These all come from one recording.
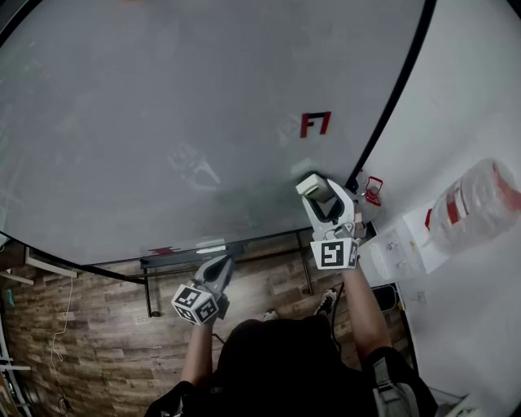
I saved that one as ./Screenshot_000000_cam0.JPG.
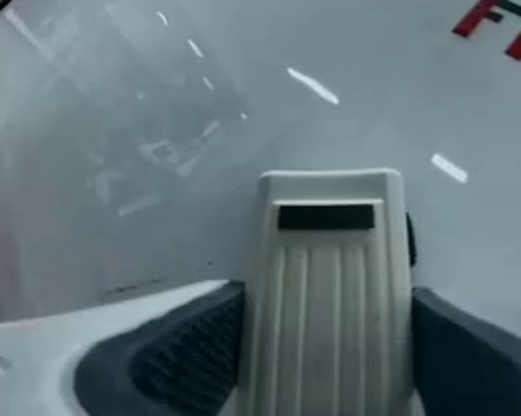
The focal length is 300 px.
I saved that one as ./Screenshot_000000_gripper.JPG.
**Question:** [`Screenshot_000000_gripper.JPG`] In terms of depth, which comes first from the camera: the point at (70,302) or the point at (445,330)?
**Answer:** the point at (445,330)

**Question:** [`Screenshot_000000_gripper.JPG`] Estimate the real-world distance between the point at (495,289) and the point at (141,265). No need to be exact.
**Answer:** 17 cm

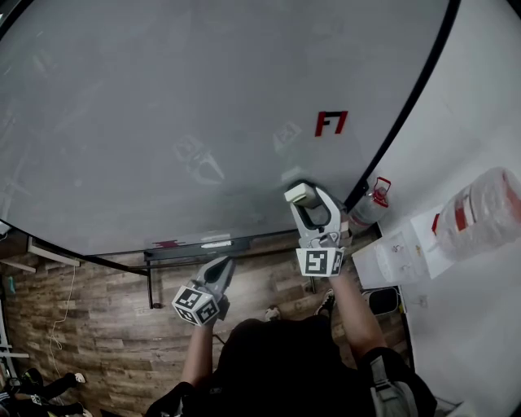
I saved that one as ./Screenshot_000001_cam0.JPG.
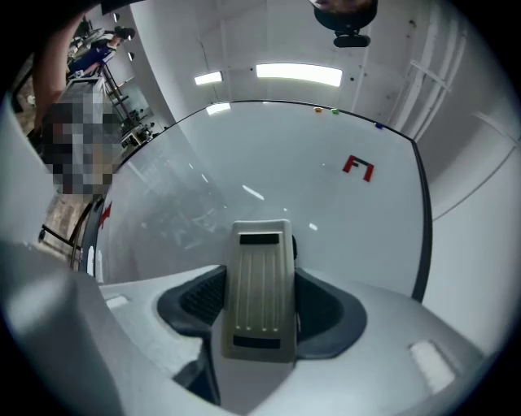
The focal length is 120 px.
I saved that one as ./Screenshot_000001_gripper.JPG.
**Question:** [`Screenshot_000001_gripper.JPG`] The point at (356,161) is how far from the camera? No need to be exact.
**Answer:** 18 cm

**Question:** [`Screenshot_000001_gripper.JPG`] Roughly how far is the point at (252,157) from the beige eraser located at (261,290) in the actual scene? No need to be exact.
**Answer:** 21 cm

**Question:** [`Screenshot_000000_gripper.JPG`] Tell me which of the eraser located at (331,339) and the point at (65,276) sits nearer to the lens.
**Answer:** the eraser located at (331,339)

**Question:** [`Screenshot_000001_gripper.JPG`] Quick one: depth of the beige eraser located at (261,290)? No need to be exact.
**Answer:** 8 cm

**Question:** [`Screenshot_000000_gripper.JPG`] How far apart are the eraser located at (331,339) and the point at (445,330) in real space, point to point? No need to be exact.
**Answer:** 3 cm

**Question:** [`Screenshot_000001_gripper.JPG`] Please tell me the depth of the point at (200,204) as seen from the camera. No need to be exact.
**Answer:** 18 cm

